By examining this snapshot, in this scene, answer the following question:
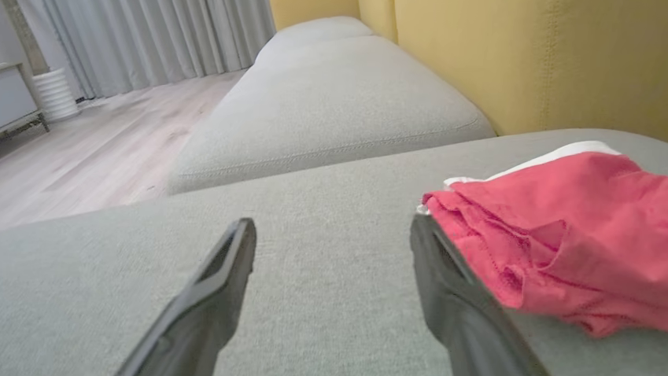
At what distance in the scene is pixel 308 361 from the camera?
20.7 cm

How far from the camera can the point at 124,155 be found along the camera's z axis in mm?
1894

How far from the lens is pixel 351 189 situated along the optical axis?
0.379m

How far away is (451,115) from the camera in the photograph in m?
0.633

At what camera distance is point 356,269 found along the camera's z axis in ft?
0.868

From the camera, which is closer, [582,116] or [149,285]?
[149,285]

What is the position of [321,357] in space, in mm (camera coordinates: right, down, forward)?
(-7, 93, 208)

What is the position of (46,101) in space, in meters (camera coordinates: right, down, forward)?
(-2.136, -0.642, 2.826)

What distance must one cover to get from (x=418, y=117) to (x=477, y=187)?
0.375 meters

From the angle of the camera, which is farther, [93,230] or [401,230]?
[93,230]

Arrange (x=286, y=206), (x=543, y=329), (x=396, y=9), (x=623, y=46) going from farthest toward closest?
(x=396, y=9) → (x=623, y=46) → (x=286, y=206) → (x=543, y=329)

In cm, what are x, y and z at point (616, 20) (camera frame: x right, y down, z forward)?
(35.8, -21.2, 49.0)

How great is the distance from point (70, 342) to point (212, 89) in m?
3.000

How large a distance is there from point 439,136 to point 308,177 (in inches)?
11.08

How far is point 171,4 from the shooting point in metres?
3.380

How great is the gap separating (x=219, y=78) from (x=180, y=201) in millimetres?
3176

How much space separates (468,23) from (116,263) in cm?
71.1

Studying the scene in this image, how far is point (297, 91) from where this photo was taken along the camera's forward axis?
2.706ft

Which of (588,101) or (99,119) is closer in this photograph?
(588,101)

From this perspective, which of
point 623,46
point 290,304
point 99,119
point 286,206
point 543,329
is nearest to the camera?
point 543,329

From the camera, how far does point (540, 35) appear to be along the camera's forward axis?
53.0cm

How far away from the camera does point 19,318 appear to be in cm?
27.5

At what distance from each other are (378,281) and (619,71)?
493 mm
